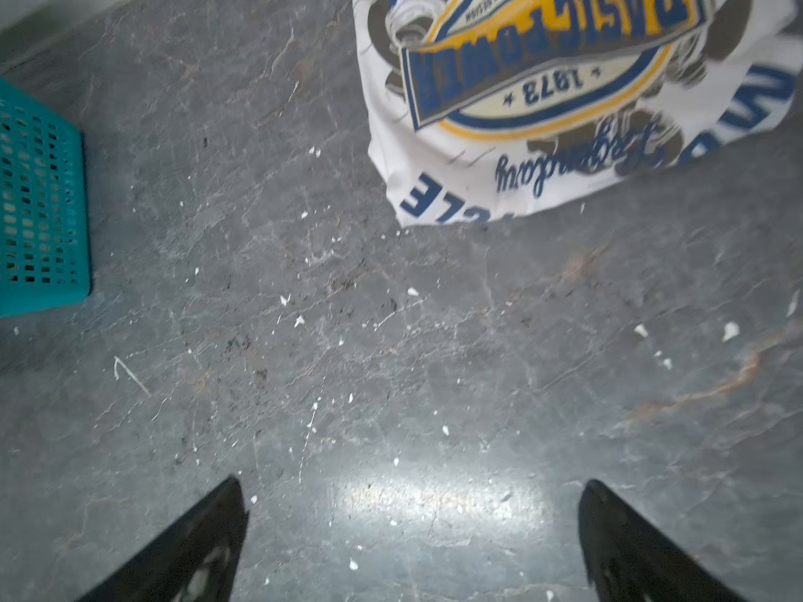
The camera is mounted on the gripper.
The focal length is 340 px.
Only counting the approach direction, the cloth seen at 527,101 is forward of the fingertip plane by 7.0 inches.
Aiming the tool tip at the cloth seen at 527,101 without moving forward requires 2.9 inches to the right and 3.8 inches up.
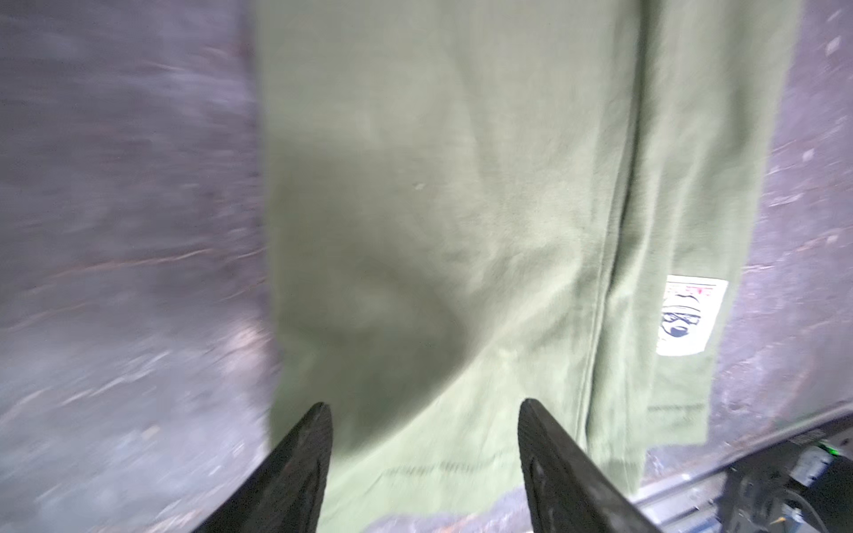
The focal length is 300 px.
Only counting the approach direction, the green cloth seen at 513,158 is forward of the fingertip plane by 2.3 inches.
Aiming the tool tip at the green cloth without moving forward requires 1.4 inches to the right and 2.7 inches up.
